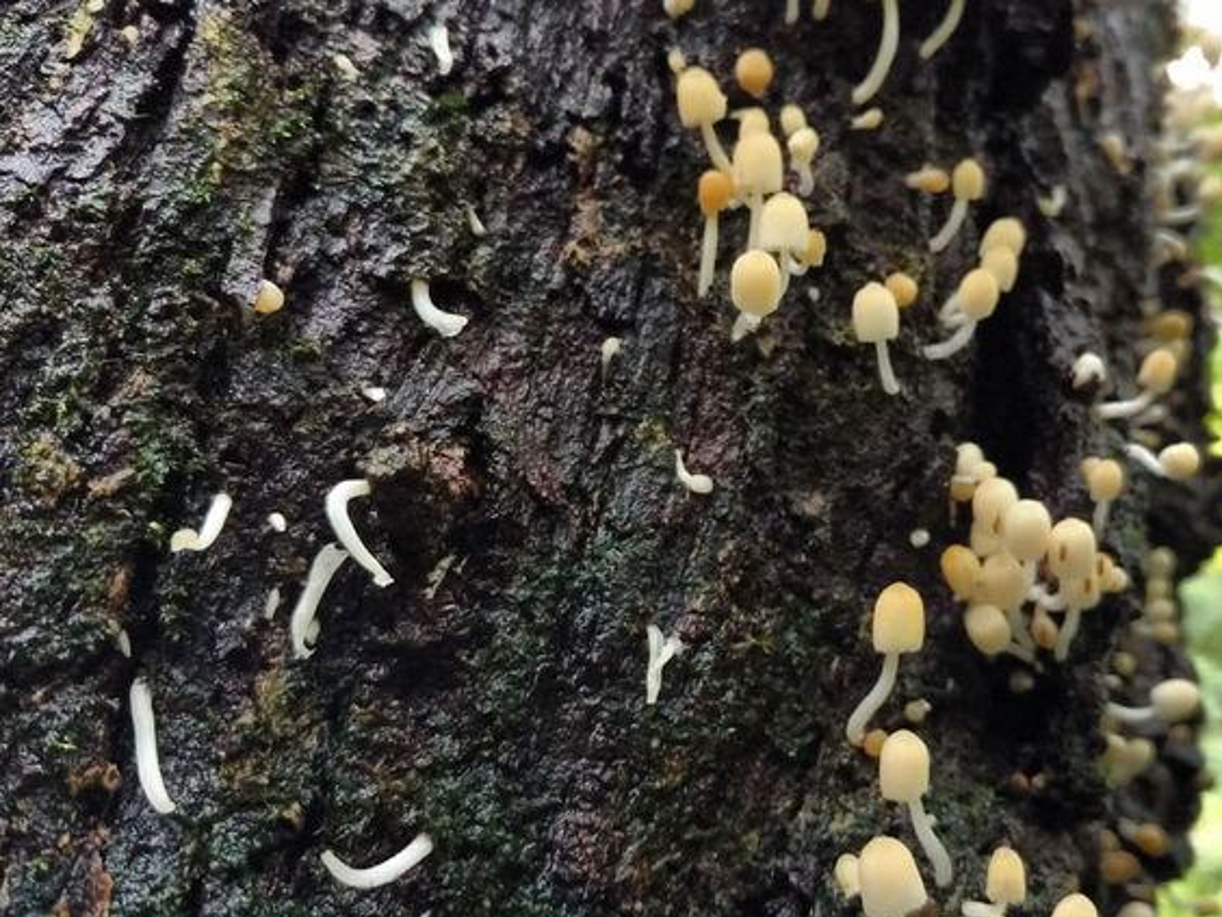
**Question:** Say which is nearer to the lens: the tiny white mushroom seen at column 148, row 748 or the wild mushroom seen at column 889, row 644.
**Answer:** Out of the tiny white mushroom seen at column 148, row 748 and the wild mushroom seen at column 889, row 644, closest to the camera is the tiny white mushroom.

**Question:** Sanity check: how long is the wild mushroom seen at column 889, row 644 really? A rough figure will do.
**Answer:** In the real world, the longest dimension of the wild mushroom seen at column 889, row 644 is about 3 cm.

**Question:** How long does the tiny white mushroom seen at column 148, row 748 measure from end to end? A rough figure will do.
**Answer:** The longest measurement of the tiny white mushroom seen at column 148, row 748 is around 2 cm.

